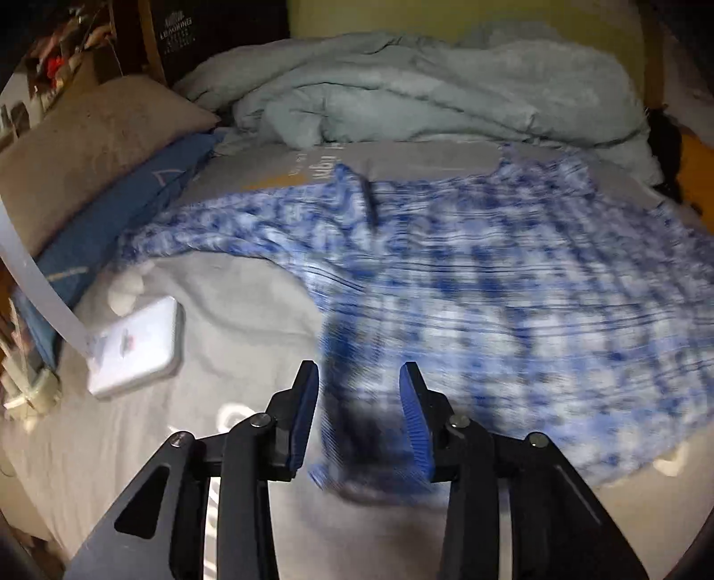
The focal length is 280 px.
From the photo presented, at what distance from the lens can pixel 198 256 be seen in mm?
307

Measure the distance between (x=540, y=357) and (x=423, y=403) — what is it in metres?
0.134

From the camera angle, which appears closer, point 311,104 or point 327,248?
point 327,248

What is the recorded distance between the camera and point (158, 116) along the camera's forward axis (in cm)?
43.3

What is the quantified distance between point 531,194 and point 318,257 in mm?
328

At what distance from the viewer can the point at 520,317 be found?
7.53 inches

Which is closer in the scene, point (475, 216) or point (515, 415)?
point (515, 415)

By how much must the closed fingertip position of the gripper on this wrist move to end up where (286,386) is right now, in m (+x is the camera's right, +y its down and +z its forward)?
(-0.049, 0.029, 0.056)

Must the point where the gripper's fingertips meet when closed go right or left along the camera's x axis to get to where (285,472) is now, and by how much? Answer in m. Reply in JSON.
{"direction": "left", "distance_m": 0.020}

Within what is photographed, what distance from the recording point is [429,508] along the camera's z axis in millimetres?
122

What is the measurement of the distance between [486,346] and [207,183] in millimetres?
609

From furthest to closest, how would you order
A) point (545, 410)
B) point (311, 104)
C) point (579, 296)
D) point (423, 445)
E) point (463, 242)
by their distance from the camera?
point (311, 104)
point (463, 242)
point (579, 296)
point (545, 410)
point (423, 445)

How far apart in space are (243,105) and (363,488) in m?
0.832

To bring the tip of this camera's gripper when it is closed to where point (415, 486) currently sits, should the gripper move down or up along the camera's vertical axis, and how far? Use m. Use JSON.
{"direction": "down", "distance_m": 0.075}

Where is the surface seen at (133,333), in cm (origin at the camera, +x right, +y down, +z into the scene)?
(-22.8, 3.6, 21.2)

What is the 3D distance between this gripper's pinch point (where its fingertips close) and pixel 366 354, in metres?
0.055

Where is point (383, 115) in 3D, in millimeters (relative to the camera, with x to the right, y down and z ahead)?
(59, -385, 481)

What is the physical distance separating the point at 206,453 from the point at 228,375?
140 millimetres

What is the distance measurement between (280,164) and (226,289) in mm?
353

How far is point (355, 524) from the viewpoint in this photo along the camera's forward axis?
0.397 feet

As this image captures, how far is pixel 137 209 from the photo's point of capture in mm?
418

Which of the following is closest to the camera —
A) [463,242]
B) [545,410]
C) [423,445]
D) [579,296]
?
[423,445]

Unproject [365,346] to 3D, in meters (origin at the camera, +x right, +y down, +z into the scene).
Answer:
(0.008, 0.034, 0.189)

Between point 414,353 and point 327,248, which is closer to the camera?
point 414,353

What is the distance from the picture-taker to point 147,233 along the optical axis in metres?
0.388

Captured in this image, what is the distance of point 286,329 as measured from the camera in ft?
0.714

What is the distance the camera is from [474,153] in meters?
0.457
